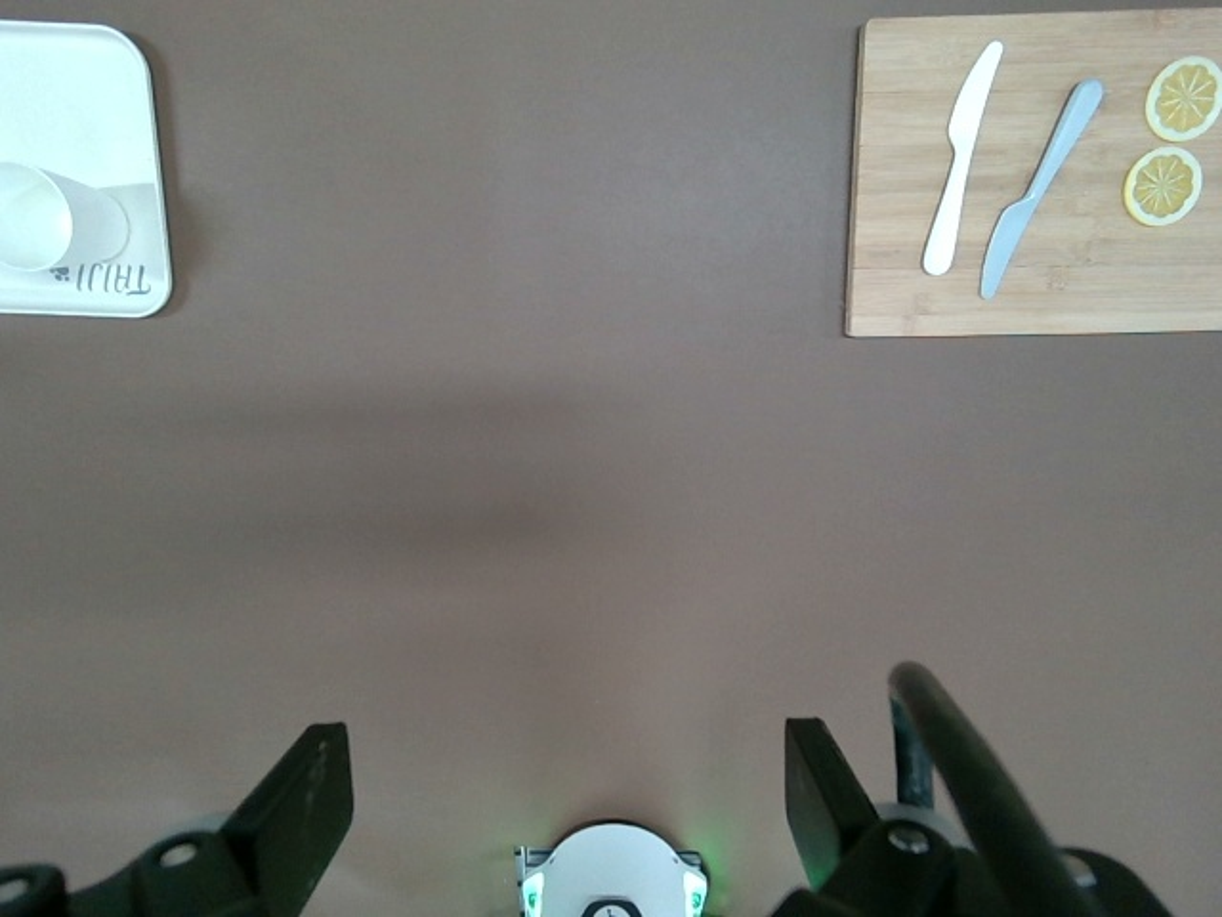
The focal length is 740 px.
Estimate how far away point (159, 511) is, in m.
0.67
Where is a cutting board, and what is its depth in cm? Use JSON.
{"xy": [1093, 272], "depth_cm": 60.4}
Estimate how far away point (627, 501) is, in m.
0.66
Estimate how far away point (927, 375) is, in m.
0.63
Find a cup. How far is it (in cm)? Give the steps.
Location: (58, 220)
Endpoints: (63, 176), (63, 264)
Size in pixels = 264 - 176 = 88 px
Actual size ≈ 6.4 cm
Distance from the camera = focal length * actual size / size in pixels = 740 * 6.4 / 88 = 53.8 cm
